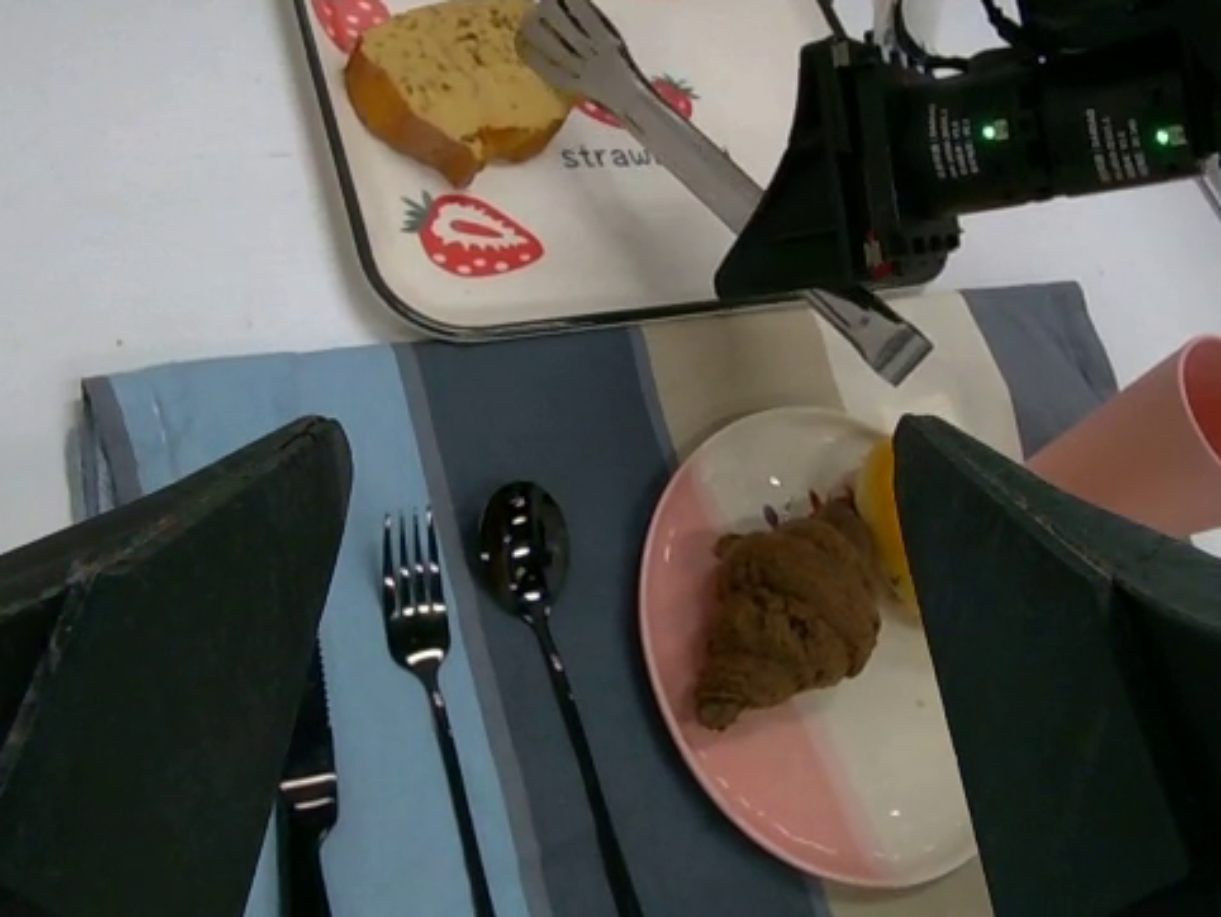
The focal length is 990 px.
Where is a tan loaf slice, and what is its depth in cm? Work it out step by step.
Pixel: (439, 84)
Opposite edges: (365, 124), (522, 66)
Span in the image = √((522 - 365)² + (124 - 66)²) = 167 px
Physical span ≈ 8.6 cm
Depth = focal length × physical span / span in the image = 990 × 8.6 / 167 = 51.0 cm
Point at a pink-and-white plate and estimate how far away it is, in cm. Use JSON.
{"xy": [839, 778], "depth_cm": 41.1}
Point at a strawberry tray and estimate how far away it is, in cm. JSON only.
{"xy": [568, 236], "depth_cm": 49.5}
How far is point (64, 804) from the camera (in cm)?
7.8
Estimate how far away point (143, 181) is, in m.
0.417
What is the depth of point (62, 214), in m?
0.395
